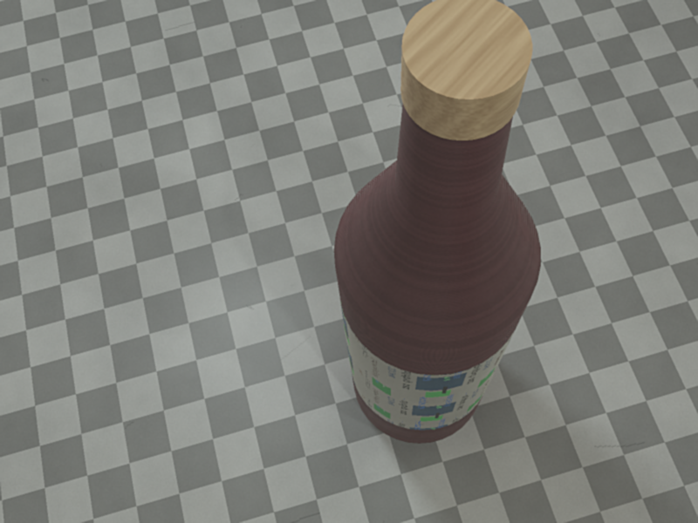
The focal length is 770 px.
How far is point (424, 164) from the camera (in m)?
0.20
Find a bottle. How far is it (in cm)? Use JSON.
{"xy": [441, 228], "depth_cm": 23.1}
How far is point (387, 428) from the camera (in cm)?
42.3
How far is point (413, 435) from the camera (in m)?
0.42
